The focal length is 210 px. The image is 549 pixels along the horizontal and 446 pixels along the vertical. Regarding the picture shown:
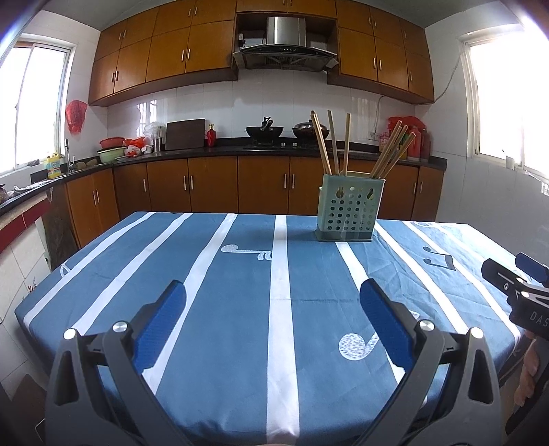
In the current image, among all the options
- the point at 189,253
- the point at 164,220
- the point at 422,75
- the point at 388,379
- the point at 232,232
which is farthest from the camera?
the point at 422,75

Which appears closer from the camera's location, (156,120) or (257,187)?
(257,187)

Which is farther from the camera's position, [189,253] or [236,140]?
[236,140]

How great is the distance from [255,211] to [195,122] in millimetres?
1139

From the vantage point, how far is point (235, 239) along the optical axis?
45.0 centimetres

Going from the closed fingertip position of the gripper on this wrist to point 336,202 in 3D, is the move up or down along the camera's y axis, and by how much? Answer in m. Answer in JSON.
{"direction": "up", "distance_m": 0.079}

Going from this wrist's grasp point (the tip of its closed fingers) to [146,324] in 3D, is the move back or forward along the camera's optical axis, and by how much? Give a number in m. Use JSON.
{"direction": "back", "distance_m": 0.062}

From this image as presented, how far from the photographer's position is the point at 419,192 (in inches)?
64.05

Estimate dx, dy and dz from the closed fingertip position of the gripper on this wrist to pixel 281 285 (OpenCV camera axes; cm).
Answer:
(1.1, 5.9, 18.1)

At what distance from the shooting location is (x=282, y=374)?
0.562ft

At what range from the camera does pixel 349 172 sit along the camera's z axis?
447mm

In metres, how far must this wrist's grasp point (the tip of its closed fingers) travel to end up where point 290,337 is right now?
0.132

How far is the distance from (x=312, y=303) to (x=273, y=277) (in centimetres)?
8.2

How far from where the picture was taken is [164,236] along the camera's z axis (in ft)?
1.460

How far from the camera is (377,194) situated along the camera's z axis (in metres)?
0.410

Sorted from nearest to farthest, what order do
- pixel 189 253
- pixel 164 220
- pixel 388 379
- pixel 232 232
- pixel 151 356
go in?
1. pixel 151 356
2. pixel 388 379
3. pixel 189 253
4. pixel 232 232
5. pixel 164 220

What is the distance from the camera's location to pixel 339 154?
1.520 metres

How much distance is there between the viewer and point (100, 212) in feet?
4.313

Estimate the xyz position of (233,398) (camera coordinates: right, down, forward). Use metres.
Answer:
(-0.037, 0.161, 0.143)

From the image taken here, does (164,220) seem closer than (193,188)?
Yes

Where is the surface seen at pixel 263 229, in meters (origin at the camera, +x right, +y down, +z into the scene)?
(-0.025, 0.013, 0.501)

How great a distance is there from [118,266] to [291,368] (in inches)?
13.71

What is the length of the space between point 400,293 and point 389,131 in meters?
2.241

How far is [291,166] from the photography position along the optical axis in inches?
60.41

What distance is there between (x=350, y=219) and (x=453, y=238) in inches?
15.25

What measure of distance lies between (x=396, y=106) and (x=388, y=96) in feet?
0.524

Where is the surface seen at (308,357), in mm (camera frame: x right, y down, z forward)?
(38, 143, 191)
